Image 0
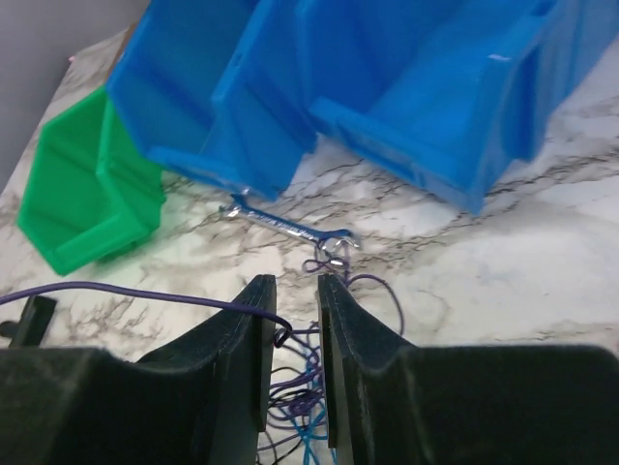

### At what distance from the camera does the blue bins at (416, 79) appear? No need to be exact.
320 mm

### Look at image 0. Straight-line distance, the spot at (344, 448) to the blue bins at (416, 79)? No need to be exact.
313 mm

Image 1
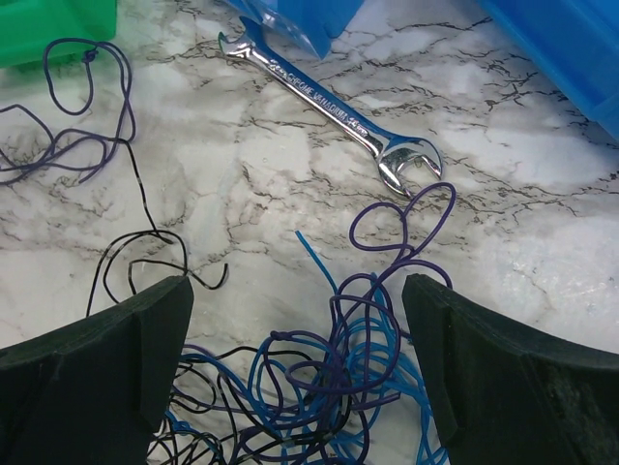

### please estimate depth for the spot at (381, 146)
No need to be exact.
188 mm

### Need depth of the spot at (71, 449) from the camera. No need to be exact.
77 mm

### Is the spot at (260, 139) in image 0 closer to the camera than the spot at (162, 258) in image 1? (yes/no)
no

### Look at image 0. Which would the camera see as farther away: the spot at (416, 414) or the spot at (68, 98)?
the spot at (68, 98)

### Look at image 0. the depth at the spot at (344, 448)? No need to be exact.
71 mm

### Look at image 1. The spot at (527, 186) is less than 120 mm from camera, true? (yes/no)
no

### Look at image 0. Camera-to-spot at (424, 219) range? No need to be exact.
268 mm

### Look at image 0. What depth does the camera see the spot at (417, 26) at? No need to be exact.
313 mm

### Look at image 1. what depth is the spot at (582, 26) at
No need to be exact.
128 mm

